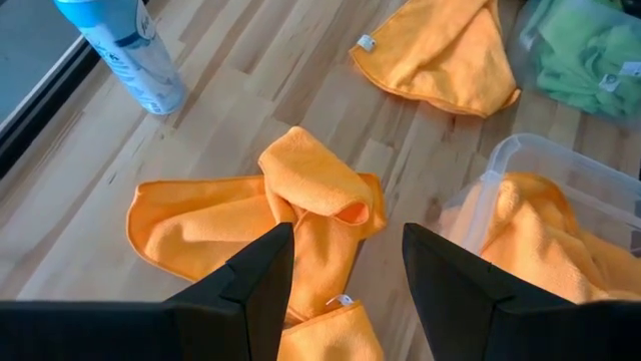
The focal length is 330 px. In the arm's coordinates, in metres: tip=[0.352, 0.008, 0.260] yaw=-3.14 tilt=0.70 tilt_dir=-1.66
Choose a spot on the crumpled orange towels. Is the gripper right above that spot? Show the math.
Crumpled orange towels: pixel (299, 217)
Where the gripper would land: (316, 281)
Error right in the image ≈ -0.019 m
Error up in the image ≈ 0.067 m
Image right, in the arm's axes = (cos(yaw), sin(yaw)) = (cos(-3.14), sin(-3.14)) = (-1.000, -0.002)
Image up, in the arm's axes = (-sin(yaw), cos(yaw)) = (0.002, -1.000)
Move = error right × image right + error up × image up = -0.019 × (-1.000, -0.002) + 0.067 × (0.002, -1.000) = (0.019, -0.067) m
Target = tip + move = (0.352, 0.008) + (0.019, -0.067) = (0.371, -0.059) m
Length of the move = √(0.019² + (-0.067)²) = 0.070 m
Lined up (within 0.02 m)? 0.070 ≥ 0.02, so no
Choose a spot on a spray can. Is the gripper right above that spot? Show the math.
Spray can: pixel (126, 52)
Where the gripper would land: (316, 281)
Error right in the image ≈ -0.181 m
Error up in the image ≈ 0.194 m
Image right, in the arm's axes = (cos(yaw), sin(yaw)) = (cos(-3.14), sin(-3.14)) = (-1.000, -0.002)
Image up, in the arm's axes = (-sin(yaw), cos(yaw)) = (0.002, -1.000)
Move = error right × image right + error up × image up = -0.181 × (-1.000, -0.002) + 0.194 × (0.002, -1.000) = (0.181, -0.194) m
Target = tip + move = (0.352, 0.008) + (0.181, -0.194) = (0.533, -0.186) m
Length of the move = √(0.181² + (-0.194)²) = 0.265 m
Lined up (within 0.02 m)? 0.265 ≥ 0.02, so no
